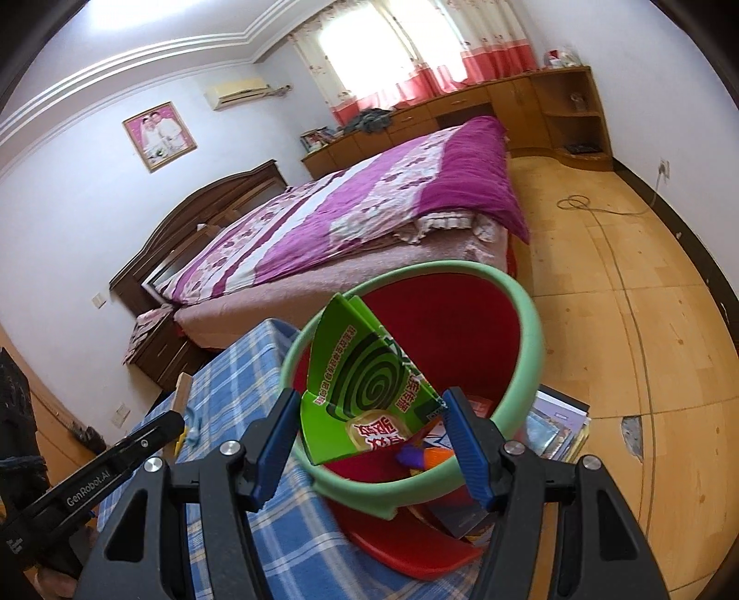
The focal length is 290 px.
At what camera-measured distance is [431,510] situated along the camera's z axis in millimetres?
340

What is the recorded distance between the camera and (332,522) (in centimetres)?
17.9

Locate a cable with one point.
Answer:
[598, 211]

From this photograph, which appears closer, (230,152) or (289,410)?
(289,410)

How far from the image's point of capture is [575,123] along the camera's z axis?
137.0 centimetres

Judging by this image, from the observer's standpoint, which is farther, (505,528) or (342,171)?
(342,171)

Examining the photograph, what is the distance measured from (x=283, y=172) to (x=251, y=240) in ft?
5.310

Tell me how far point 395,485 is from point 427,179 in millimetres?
901

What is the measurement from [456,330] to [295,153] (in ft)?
11.662

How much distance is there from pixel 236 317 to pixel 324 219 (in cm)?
54.9

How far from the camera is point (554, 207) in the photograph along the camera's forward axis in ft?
4.211

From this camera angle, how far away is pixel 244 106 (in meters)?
2.303

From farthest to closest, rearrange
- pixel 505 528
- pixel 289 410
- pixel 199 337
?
1. pixel 199 337
2. pixel 289 410
3. pixel 505 528

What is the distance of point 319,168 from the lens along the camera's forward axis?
3.087 meters

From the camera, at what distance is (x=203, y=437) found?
12.53 inches

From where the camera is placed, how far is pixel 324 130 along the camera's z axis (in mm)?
2968

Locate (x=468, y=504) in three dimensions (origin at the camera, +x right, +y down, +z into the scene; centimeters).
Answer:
(13.5, 25.3, 31.4)

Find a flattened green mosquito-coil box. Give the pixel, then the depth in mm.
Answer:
(365,393), 123 mm

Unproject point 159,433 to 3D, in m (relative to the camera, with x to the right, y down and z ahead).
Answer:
(-0.136, 0.072, 0.135)
